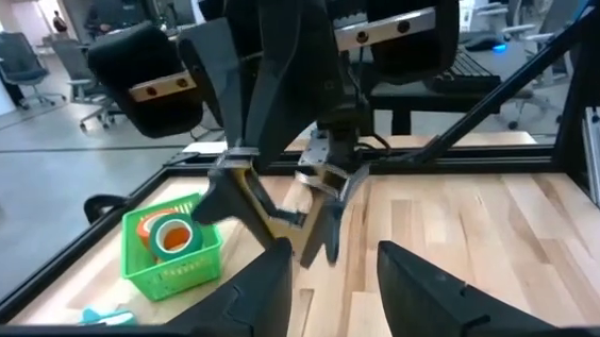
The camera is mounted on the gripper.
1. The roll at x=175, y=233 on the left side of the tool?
yes
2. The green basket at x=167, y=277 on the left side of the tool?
yes
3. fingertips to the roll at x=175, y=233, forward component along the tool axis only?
The along-axis distance from the fingertips to the roll at x=175, y=233 works out to 29.3 centimetres.
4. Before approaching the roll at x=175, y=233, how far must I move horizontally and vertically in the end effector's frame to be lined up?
The sideways and vertical offset from the gripper's axis to the roll at x=175, y=233 is 17.4 centimetres left and 13.7 centimetres down.
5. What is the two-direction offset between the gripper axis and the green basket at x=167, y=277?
In the gripper's frame, pointing the fingers straight at the green basket at x=167, y=277 calls for a shift of 17.1 centimetres left and 17.3 centimetres down.
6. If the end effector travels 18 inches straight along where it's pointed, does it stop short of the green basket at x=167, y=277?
no
